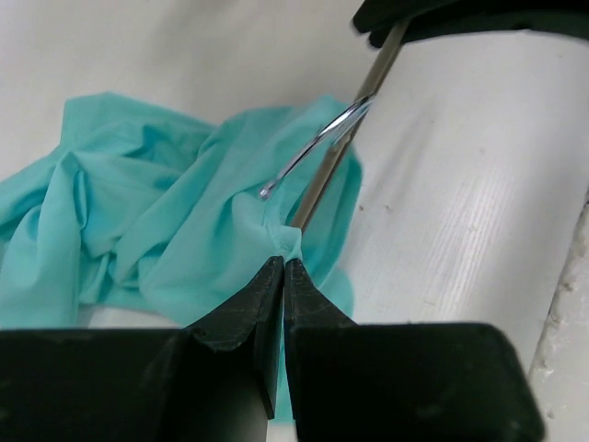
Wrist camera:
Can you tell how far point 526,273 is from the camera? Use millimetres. 353
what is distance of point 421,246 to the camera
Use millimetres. 362
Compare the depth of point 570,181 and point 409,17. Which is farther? point 570,181
